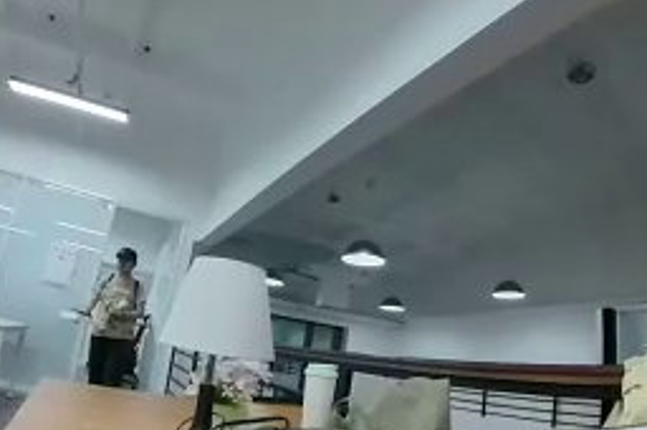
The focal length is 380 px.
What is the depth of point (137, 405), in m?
0.949
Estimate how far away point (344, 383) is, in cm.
160.2
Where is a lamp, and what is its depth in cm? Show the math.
Position in the image: (223, 304)
Edges: (186, 348), (272, 341)
Apparent size = sqrt((272 - 186)^2 + (348 - 341)^2) = 86 px
Actual size ≈ 14.6 cm
Distance from the camera = focal length * actual size / apparent size = 380 * 14.6 / 86 = 64.5 cm
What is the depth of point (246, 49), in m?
3.501
